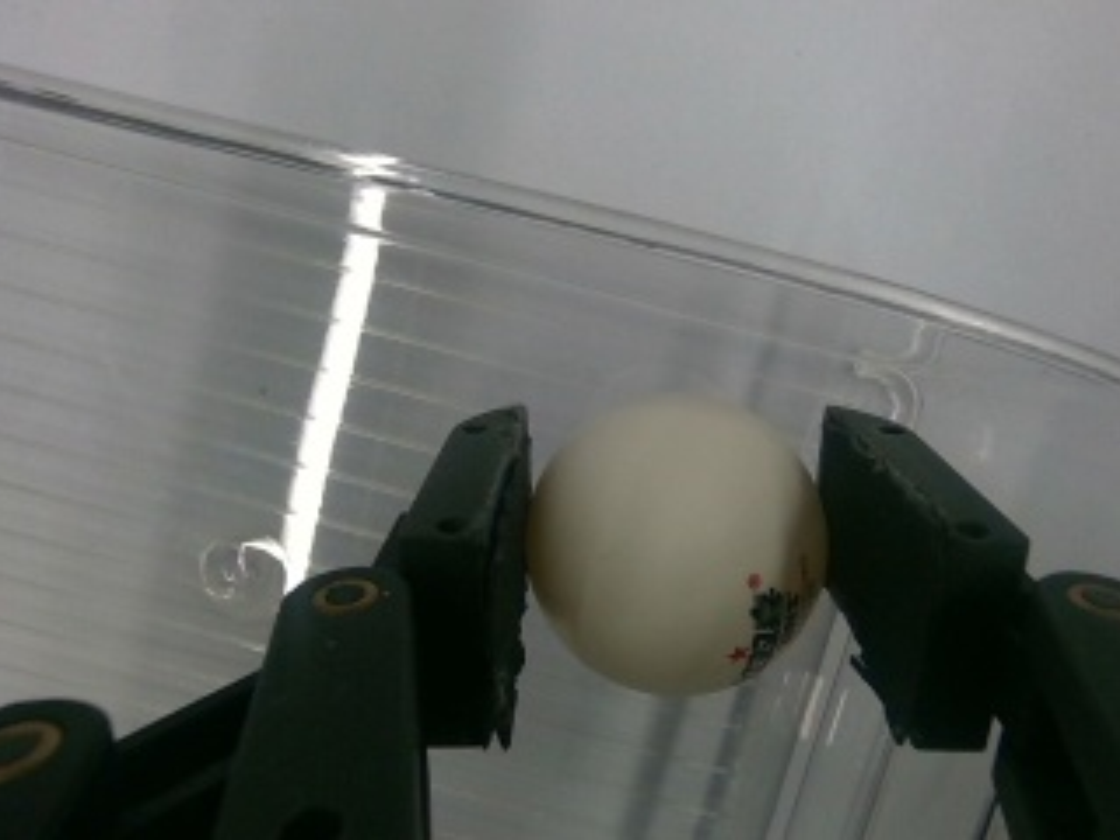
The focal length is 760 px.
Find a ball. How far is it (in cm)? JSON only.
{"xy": [673, 547], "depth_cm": 7.5}
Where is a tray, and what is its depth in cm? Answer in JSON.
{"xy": [131, 334], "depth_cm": 16.4}
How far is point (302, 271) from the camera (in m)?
0.160
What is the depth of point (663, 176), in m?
0.155
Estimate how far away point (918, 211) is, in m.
0.153
